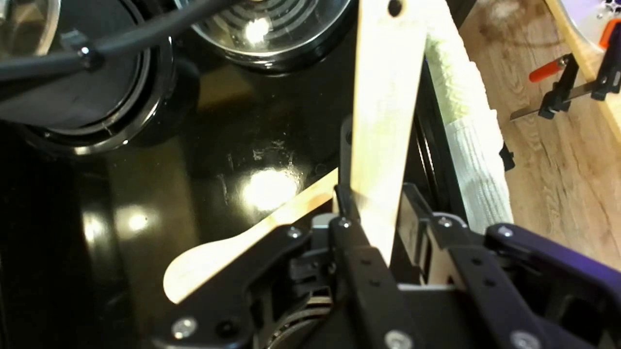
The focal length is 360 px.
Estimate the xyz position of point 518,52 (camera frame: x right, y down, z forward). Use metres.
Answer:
(0.724, -0.433, 1.251)

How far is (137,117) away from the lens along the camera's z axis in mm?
409

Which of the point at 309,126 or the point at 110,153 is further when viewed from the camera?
the point at 110,153

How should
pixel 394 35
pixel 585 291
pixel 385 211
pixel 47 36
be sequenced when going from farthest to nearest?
pixel 47 36 → pixel 385 211 → pixel 394 35 → pixel 585 291

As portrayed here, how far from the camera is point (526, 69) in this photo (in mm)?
1245

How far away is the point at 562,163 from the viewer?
4.018 ft

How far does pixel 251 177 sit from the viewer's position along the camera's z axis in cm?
39.5

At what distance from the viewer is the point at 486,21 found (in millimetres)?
1275

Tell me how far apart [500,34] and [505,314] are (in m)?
1.445

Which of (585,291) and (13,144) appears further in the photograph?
(13,144)

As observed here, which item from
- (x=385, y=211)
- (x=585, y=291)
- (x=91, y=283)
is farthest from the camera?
(x=91, y=283)

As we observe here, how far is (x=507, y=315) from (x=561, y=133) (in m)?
1.421

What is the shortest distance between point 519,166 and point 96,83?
4.237ft

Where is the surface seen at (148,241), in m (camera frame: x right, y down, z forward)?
(-0.189, 0.075, 0.410)

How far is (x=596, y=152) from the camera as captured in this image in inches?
47.67

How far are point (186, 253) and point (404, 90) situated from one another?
33.3cm

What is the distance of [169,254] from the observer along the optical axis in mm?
406

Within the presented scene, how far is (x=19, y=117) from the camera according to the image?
0.329 metres

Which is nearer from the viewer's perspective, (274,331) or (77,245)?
(274,331)

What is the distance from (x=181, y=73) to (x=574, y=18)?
52.4cm

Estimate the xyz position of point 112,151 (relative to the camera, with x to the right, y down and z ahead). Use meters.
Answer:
(-0.236, -0.029, 0.421)

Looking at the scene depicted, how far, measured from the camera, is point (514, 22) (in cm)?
125.8

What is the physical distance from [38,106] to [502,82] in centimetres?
133.8
